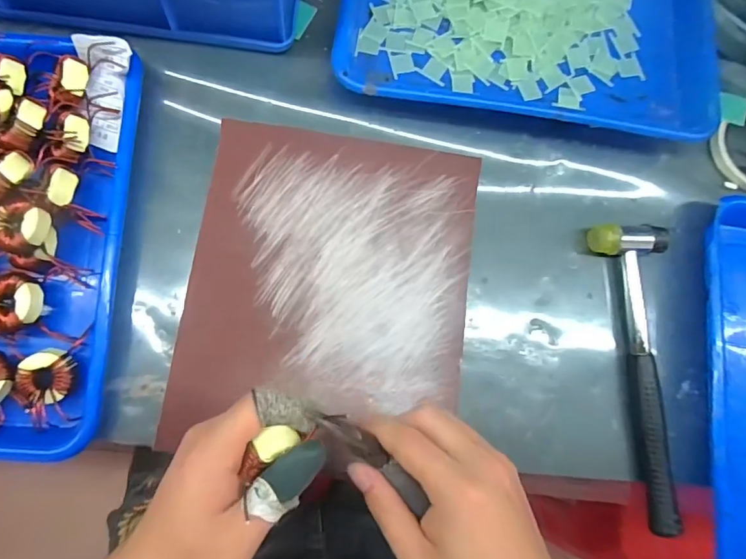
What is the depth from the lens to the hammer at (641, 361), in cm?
38.9
